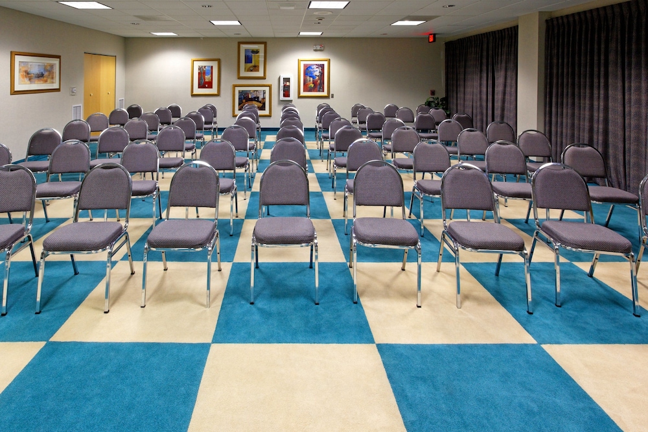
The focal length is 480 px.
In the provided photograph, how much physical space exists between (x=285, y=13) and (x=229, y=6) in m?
1.41

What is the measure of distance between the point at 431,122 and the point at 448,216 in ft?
18.0

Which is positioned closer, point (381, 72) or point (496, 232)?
point (496, 232)

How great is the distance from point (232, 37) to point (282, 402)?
50.8 feet

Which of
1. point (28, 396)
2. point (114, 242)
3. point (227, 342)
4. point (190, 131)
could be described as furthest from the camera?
point (190, 131)

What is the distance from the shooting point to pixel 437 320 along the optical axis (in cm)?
355

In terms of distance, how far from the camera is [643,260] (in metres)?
4.82

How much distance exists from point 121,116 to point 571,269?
9.91 m

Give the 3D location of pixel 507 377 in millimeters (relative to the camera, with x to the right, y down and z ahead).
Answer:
(1078, 949, 2830)

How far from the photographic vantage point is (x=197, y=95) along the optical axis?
1680cm

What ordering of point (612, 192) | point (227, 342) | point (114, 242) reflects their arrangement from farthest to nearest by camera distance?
1. point (612, 192)
2. point (114, 242)
3. point (227, 342)

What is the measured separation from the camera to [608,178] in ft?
19.2

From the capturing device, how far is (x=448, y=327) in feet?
11.3

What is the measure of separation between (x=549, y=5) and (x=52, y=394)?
970cm

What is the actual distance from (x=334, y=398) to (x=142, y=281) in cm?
189

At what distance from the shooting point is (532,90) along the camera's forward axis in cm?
1002

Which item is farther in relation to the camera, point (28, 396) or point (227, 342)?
point (227, 342)

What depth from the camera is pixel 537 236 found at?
426 cm

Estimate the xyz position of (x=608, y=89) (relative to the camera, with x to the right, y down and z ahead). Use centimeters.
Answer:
(474, -211, 803)

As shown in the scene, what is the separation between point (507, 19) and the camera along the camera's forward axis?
438 inches

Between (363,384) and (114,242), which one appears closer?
(363,384)

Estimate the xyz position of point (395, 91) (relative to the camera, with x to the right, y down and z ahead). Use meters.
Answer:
(2.51, -4.36, 16.94)

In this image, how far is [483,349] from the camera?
314cm
